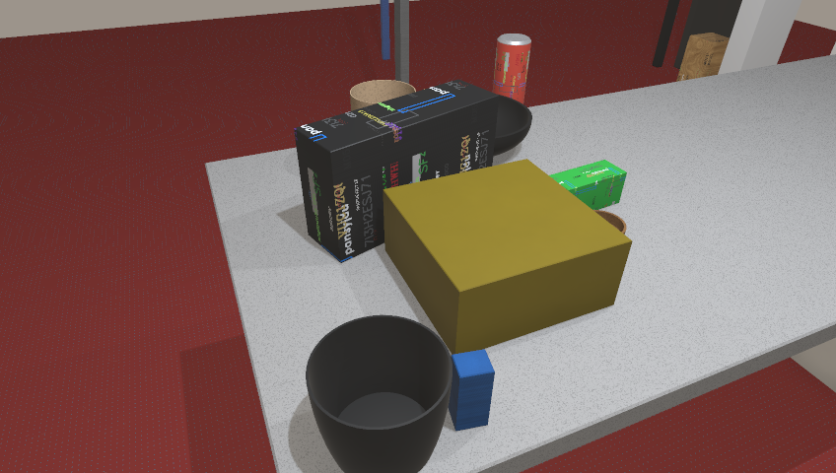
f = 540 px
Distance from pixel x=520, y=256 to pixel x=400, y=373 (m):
0.145 m
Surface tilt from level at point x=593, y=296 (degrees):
90°
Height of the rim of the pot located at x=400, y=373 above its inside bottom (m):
0.078 m
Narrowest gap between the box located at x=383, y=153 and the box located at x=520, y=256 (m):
0.011 m
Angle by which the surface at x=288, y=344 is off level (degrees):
0°
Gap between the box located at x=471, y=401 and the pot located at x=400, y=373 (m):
0.006 m
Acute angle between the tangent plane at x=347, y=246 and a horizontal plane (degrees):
90°
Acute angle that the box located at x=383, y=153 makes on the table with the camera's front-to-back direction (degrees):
50°
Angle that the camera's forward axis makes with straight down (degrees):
54°
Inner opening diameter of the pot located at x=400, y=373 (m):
0.098 m
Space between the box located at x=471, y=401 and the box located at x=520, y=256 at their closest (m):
0.049 m
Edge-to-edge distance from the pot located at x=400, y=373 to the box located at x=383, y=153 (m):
0.172 m
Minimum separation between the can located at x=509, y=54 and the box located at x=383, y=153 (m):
0.195 m
